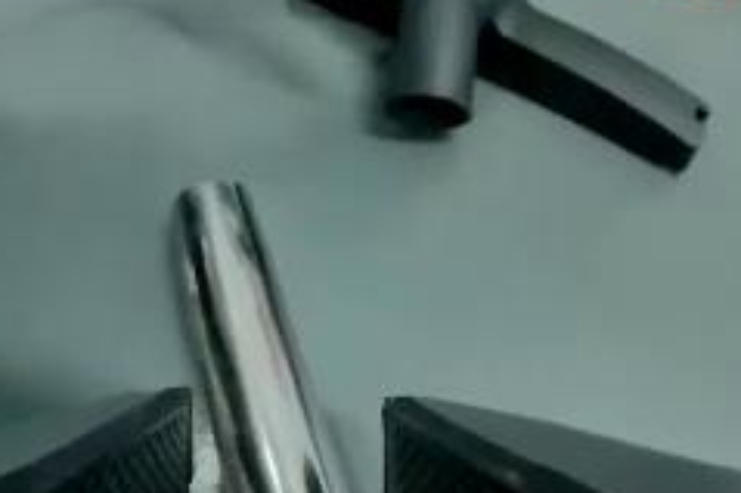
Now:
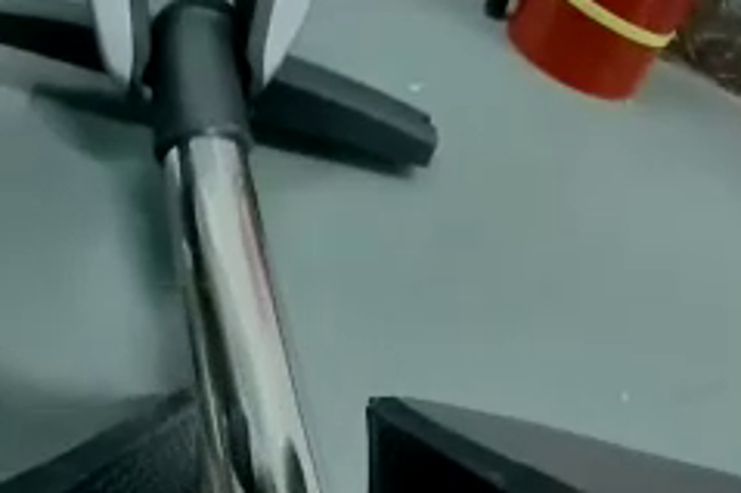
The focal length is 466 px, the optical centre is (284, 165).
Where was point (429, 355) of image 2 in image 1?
[597, 226]
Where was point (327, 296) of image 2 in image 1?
[482, 181]
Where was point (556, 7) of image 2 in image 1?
out of view
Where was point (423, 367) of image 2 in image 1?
[594, 237]
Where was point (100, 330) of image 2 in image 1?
[260, 238]
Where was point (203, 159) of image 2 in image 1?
moved
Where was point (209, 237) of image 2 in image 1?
moved
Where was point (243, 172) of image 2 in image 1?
moved
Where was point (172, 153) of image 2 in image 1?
moved
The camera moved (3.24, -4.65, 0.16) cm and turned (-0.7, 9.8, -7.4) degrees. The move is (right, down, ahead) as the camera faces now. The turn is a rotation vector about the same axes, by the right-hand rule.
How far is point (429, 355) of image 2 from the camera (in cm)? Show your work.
Same point in image 1: (597, 226)
Lens distortion: too large to triangulate
Depth by eye ≈ 19.8 cm
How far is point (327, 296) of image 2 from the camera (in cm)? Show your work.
Same point in image 1: (482, 181)
Lens distortion: too large to triangulate
Depth by eye ≈ 21.2 cm
